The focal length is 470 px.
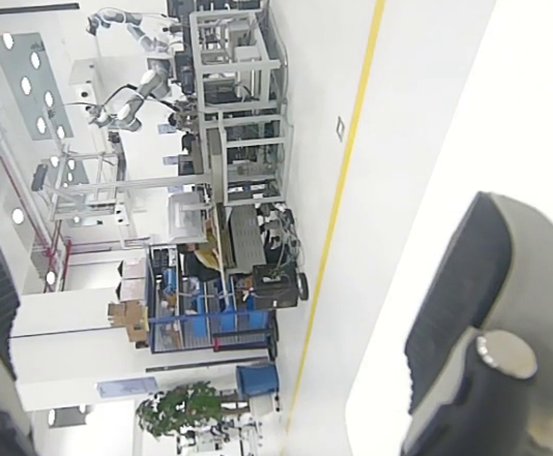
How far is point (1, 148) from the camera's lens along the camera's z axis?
6.298 meters

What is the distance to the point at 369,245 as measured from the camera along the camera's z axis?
262.1 centimetres

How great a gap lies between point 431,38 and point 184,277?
157.21 inches

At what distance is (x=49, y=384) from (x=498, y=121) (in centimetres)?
585.0

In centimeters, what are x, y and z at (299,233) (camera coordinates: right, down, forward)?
(16.9, 2.3, 423.2)

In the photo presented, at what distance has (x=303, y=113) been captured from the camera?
356.8cm

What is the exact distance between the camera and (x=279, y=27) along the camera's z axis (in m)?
3.994

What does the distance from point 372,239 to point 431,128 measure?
2.787 feet

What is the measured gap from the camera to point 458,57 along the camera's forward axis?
1.596 meters

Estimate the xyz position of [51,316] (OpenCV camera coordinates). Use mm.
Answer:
(-2850, 1102, 5532)

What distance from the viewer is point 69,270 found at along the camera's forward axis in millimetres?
6722

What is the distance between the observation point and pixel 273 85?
4026 millimetres

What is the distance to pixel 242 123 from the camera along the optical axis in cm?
404.0

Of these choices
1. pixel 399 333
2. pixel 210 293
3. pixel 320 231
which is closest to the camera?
pixel 399 333

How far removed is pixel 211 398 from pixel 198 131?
3.370 meters

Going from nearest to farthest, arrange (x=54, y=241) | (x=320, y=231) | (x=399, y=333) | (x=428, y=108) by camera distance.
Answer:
(x=399, y=333) < (x=428, y=108) < (x=320, y=231) < (x=54, y=241)

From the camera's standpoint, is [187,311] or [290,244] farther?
[187,311]

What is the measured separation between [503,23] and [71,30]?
22.003 ft

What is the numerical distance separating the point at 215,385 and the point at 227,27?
4146 mm

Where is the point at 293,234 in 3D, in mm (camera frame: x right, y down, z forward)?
(118, 34, 4391)

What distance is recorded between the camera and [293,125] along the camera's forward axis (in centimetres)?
398.2

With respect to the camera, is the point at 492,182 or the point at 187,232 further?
the point at 187,232
